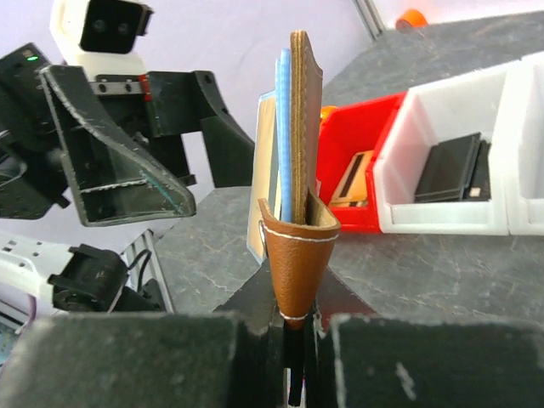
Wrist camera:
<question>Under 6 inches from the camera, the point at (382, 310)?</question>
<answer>no</answer>
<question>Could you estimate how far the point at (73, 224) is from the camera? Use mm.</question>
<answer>Around 777 millimeters.</answer>
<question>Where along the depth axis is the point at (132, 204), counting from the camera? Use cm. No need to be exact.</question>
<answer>The camera is 23 centimeters from the point at (132, 204).</answer>
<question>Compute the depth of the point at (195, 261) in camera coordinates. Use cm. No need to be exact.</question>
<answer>Looks like 62 centimeters.</answer>
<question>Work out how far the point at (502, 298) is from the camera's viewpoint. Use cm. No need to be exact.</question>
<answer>Its depth is about 28 centimeters.</answer>
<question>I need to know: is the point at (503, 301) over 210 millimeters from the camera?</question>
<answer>yes</answer>
